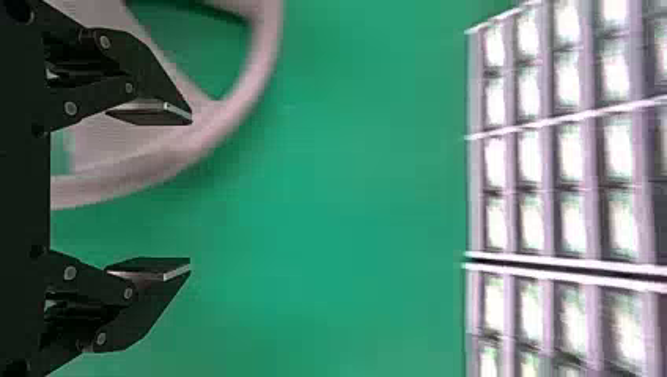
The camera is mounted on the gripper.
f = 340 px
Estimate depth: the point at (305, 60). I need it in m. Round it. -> 0.33
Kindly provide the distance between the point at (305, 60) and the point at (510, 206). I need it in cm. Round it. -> 30
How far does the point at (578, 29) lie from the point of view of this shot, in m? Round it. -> 0.38
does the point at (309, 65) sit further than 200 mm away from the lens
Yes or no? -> yes
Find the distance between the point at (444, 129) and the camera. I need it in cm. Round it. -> 44
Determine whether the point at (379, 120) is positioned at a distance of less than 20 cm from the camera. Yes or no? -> no
